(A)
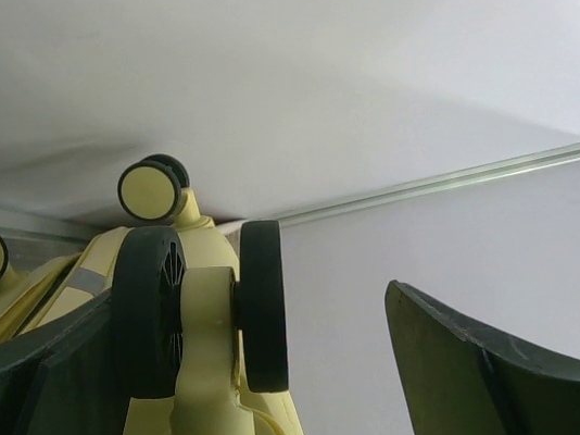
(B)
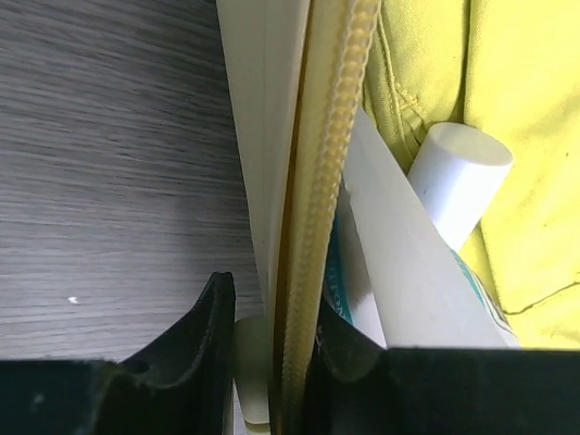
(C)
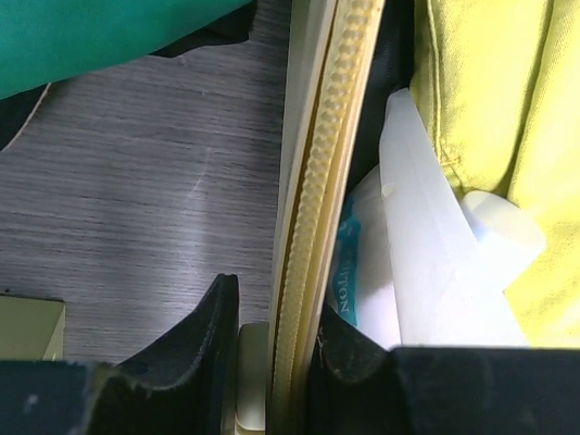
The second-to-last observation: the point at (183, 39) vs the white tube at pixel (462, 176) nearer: The point at (183, 39).
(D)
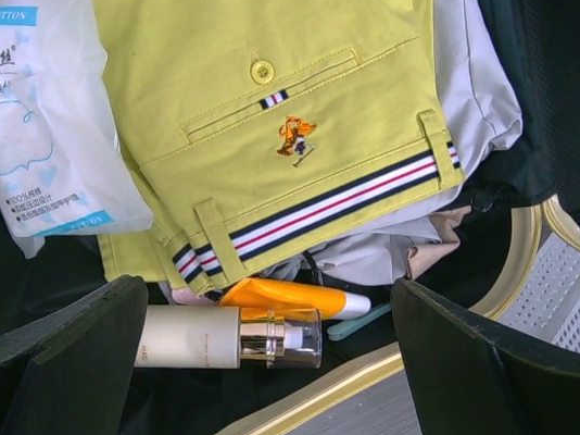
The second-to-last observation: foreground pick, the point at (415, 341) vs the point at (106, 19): The point at (106, 19).
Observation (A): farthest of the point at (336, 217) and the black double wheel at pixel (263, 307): The point at (336, 217).
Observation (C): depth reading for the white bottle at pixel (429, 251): 10.4 cm.
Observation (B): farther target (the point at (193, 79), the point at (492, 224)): The point at (492, 224).
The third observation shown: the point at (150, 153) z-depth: 17.1 cm.
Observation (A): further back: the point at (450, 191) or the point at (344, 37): The point at (450, 191).
